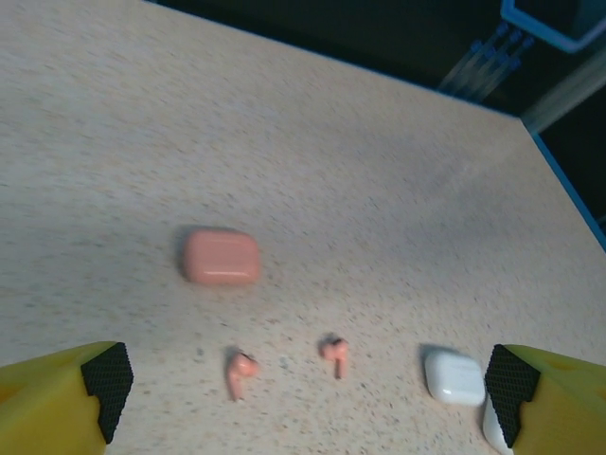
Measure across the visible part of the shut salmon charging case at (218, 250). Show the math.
Physical size ~ 4.5 cm
Endpoints: (218, 227), (218, 284)
Apparent size = 284 - 227 = 57 px
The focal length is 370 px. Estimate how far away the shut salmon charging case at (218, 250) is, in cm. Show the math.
Depth = focal length * physical size / apparent size = 370 * 4.5 / 57 = 29.2 cm
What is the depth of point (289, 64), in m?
0.494
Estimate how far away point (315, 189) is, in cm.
39.5
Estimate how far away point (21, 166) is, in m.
0.269
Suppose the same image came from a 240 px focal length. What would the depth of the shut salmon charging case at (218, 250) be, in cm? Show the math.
Depth = focal length * physical size / apparent size = 240 * 4.5 / 57 = 18.9 cm
